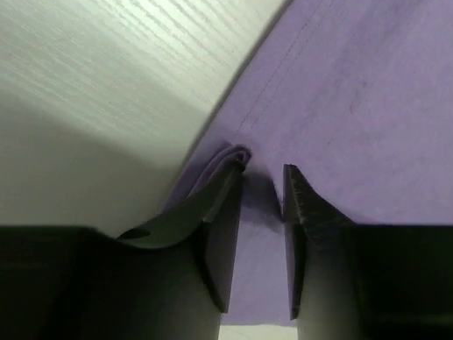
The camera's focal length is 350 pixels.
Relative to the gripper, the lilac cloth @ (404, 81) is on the right.
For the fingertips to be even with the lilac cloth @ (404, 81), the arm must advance 3.3 inches.
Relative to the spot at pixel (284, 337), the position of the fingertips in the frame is higher.
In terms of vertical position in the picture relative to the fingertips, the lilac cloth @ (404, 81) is further up.
